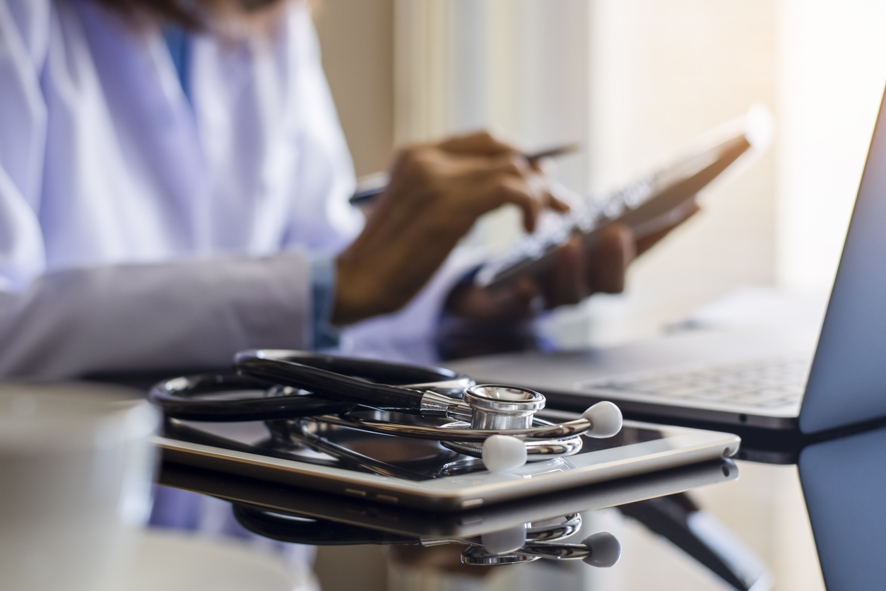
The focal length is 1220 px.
Query: in the picture how much farther away the surface at column 36, row 319 is than the tablet at column 434, row 461
Answer in cm. Tell me briefly.
Result: Roughly 36.1 cm.
Query: So how far away from us is the shirt cuff at column 323, row 303 in this picture? Answer in cm. Tell me briefly.
Result: Approximately 94.9 cm.
Query: In three-dimensional space, how far apart are the stethoscope at column 380, row 406 and the stethoscope tubing at column 300, row 378? Answer in cm. Tell me briefly.
Result: About 4.0 cm, straight-line.
Query: Do you think the laptop keyboard at column 718, row 382 or the stethoscope at column 380, row 406 is closer to the camera? Answer in a sentence.
Result: The closer one is the stethoscope.
